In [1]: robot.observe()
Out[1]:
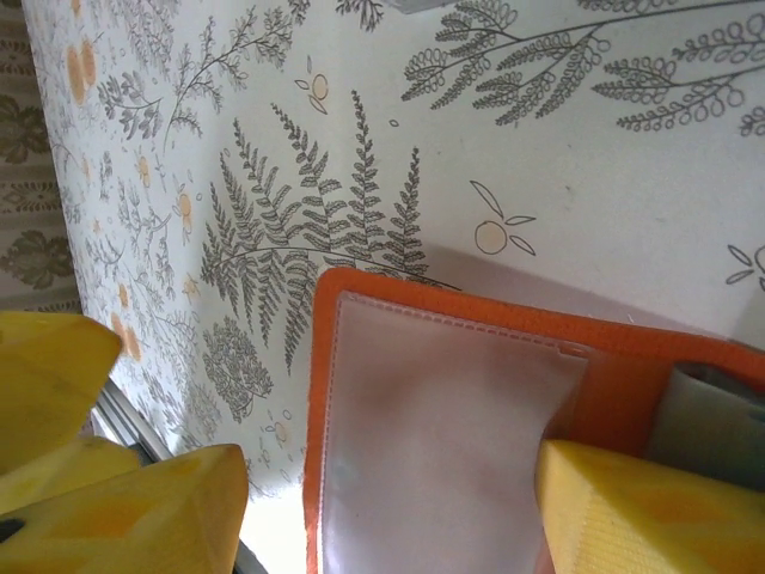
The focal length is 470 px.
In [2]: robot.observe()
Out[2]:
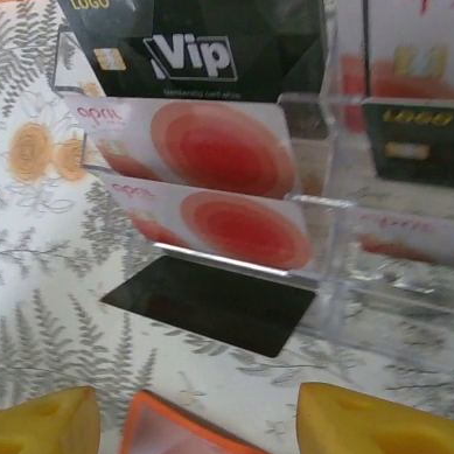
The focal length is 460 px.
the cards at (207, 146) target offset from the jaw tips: Right: 4 millimeters, up: 32 millimeters and forward: 85 millimeters.
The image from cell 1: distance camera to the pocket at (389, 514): 115 millimeters.
